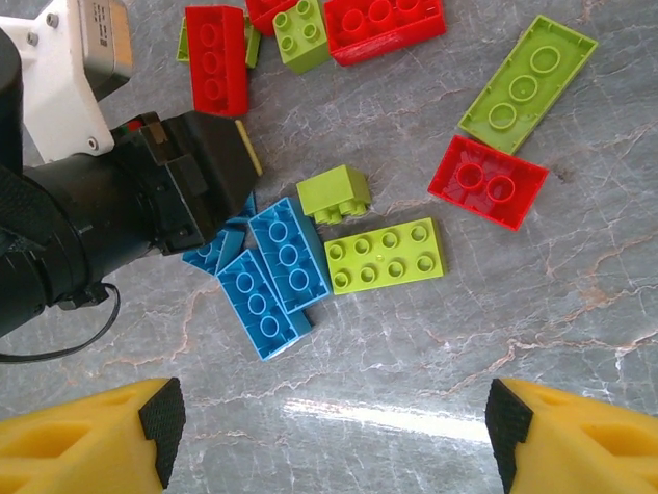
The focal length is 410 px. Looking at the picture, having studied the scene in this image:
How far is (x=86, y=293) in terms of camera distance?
0.179 m

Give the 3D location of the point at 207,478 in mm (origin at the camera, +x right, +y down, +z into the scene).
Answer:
(-90, 171, 299)

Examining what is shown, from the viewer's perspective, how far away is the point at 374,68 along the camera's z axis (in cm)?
24.5

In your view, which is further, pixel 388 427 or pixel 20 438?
pixel 388 427

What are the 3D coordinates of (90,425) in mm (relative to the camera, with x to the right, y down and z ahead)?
(-40, 30, 69)

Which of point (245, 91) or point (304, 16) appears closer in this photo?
point (304, 16)

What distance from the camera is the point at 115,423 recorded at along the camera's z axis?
0.226ft

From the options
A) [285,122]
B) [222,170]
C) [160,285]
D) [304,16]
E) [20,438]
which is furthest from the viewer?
[160,285]

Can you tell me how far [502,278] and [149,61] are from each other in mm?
308

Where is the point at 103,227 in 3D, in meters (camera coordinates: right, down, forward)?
(-0.097, -0.009, 0.174)

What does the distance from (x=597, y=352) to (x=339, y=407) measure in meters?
0.147

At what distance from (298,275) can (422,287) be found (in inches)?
2.90

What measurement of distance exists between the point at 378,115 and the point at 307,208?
0.073 metres

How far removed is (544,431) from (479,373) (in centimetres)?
16.1

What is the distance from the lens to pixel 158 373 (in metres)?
0.319

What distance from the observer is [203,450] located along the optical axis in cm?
30.1

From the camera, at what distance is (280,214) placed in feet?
0.827

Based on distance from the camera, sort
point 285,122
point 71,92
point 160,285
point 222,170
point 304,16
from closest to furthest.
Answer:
point 71,92 → point 222,170 → point 304,16 → point 285,122 → point 160,285

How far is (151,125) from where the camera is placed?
18.5 centimetres

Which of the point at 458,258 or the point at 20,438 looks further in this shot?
the point at 458,258

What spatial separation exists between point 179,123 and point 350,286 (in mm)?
125

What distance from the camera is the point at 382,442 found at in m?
0.244

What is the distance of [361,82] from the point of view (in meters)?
0.248
